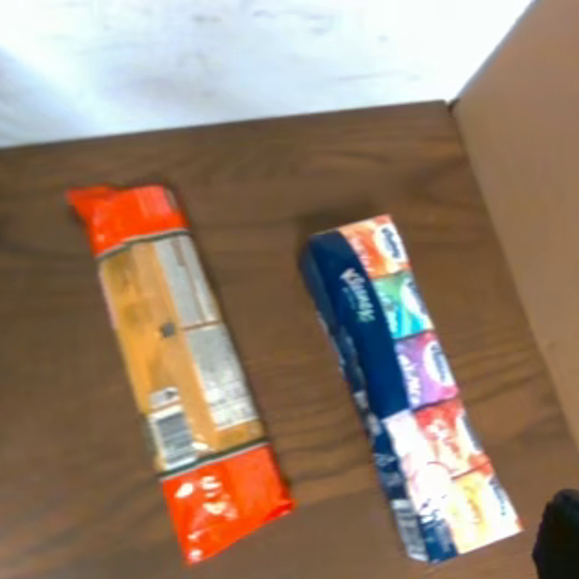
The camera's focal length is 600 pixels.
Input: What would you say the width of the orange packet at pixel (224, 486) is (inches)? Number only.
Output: 3.3
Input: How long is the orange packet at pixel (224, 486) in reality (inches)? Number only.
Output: 11.4
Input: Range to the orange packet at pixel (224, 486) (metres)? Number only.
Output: 0.439
